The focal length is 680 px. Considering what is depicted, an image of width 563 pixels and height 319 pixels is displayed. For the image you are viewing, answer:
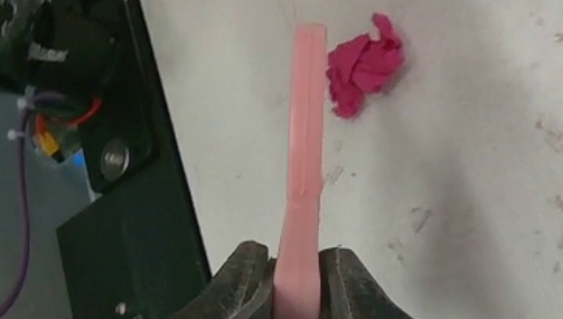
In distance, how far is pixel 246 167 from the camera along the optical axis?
1.422 ft

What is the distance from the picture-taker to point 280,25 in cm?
43.6

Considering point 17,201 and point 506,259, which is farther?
point 17,201

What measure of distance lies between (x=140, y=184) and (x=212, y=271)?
0.302 feet

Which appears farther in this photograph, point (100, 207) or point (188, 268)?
point (100, 207)

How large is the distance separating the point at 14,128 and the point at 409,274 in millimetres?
399

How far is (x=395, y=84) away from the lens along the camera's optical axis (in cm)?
37.7

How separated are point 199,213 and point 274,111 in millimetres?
86

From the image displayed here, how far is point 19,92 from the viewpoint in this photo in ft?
1.516

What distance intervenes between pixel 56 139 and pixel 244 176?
0.629ft

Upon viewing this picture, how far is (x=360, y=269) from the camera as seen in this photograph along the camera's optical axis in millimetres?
122

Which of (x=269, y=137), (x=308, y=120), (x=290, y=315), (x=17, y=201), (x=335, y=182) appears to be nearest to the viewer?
(x=290, y=315)

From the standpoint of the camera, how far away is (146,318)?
461 millimetres

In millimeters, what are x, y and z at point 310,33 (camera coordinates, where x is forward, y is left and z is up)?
(208, -9, 39)

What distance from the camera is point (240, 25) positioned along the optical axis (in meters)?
0.458

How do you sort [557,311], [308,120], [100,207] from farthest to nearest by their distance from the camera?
[100,207], [557,311], [308,120]

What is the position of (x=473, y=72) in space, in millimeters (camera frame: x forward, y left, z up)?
(349, -100, 45)

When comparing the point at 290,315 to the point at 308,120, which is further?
the point at 308,120

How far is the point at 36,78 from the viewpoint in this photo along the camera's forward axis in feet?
1.525

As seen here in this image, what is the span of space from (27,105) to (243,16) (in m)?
0.235

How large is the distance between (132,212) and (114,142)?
0.056 meters

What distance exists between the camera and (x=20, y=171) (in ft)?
1.880

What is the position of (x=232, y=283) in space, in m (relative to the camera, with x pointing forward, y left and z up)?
(0.113, 0.008, -0.021)
